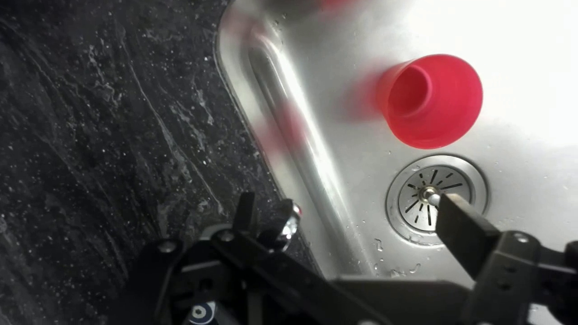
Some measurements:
Out of the surface at (541, 179) and the surface at (493, 264), which is closer in? Answer in a sentence.
=> Of the surface at (541, 179) and the surface at (493, 264), the one in front from the camera's view is the surface at (493, 264).
Depth reading at the surface at (258, 76) (centimeters)? Round it. Answer in a sentence.
=> The surface at (258, 76) appears at a camera distance of 32 cm.
Which is farther away in this picture, the surface at (339, 252) or the surface at (327, 48)? Answer in a sentence.
=> Comparing the surface at (327, 48) and the surface at (339, 252), the more distant object is the surface at (339, 252).
What's the distance from my viewpoint to the surface at (552, 135) (centimeters)? Round it. Answer in a sentence.
=> The depth at the surface at (552, 135) is 35 cm.
What distance is the surface at (216, 175) from the camera at (centimeters)? Round it. Answer in a sentence.
=> The camera sees the surface at (216, 175) at a depth of 24 cm.
dist the surface at (339, 252) to the surface at (493, 264) (centimeters)? Round it. Answer in a sentence.
=> From the surface at (339, 252) to the surface at (493, 264) it is 30 cm.
Can you estimate how far the surface at (216, 175) is from the surface at (541, 179) (centimeters)? Round it. Reply in plain English.
=> Straight-line distance, the surface at (541, 179) to the surface at (216, 175): 36 cm.
